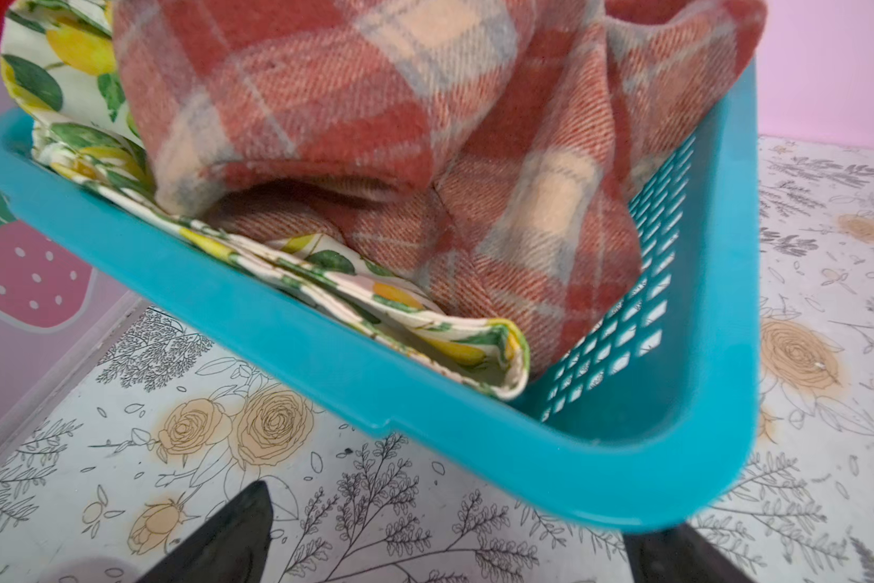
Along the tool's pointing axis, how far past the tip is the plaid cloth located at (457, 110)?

Close to 6.1 cm.

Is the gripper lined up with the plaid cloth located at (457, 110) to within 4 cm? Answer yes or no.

No.

